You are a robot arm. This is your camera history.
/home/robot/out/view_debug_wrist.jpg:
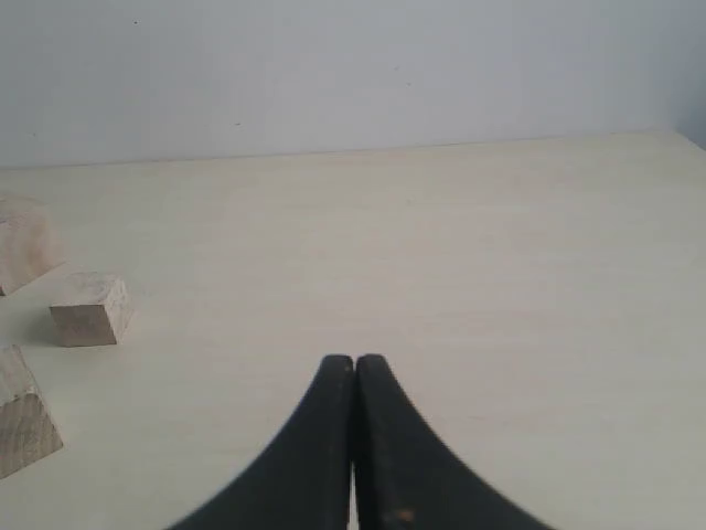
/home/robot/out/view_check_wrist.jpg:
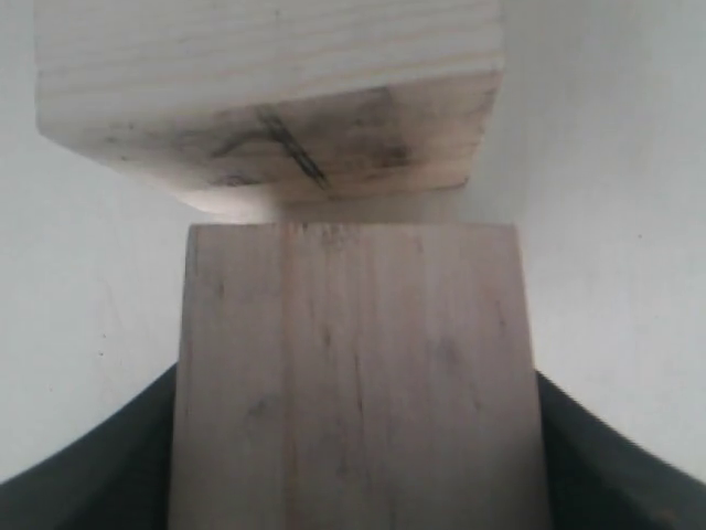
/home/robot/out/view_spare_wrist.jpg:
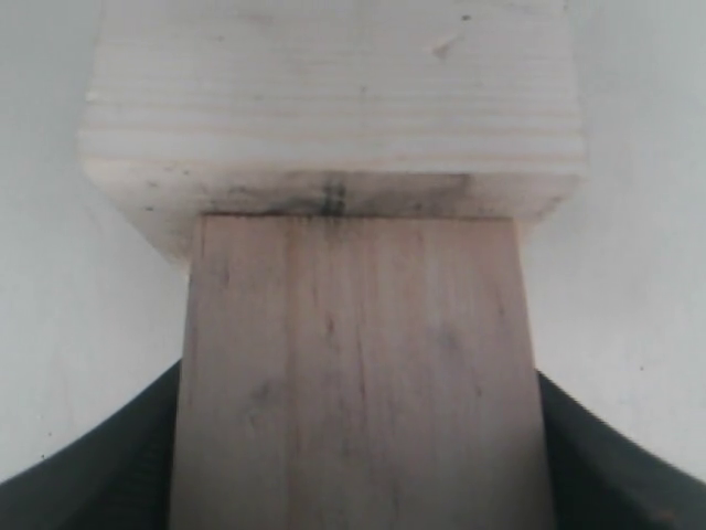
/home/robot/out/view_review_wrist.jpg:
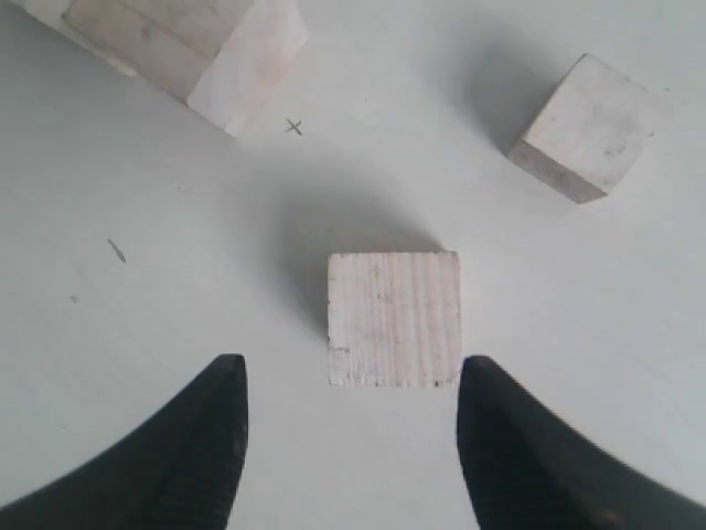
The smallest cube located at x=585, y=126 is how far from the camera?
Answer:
204 mm
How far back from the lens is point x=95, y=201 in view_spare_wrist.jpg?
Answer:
164 mm
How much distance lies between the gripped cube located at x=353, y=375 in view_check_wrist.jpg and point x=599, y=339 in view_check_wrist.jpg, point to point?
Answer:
93 mm
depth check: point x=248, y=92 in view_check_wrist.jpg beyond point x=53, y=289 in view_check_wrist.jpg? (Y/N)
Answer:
N
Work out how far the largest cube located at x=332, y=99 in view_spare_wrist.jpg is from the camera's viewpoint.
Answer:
85 mm
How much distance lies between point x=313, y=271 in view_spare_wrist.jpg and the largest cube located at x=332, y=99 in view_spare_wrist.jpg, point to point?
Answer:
27 mm
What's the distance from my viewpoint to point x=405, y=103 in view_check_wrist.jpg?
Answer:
94 mm
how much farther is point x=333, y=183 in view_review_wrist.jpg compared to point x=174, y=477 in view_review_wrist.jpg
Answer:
182 mm
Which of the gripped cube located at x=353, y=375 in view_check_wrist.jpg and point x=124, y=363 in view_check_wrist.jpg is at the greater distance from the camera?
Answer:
Point x=124, y=363 in view_check_wrist.jpg
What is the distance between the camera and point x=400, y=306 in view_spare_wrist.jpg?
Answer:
85 mm
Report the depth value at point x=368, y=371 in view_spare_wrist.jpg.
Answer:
81 mm
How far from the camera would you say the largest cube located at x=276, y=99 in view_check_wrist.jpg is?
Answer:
89 mm
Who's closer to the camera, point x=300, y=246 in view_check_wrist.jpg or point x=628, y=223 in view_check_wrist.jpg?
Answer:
Point x=300, y=246 in view_check_wrist.jpg
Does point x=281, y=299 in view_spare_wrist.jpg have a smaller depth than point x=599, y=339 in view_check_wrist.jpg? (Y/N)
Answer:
Y
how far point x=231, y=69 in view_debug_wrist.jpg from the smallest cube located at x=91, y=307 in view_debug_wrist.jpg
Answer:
326 mm
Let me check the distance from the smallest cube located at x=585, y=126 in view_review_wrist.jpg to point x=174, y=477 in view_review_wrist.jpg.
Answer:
186 mm
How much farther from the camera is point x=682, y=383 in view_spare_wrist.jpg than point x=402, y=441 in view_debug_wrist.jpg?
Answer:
66 mm
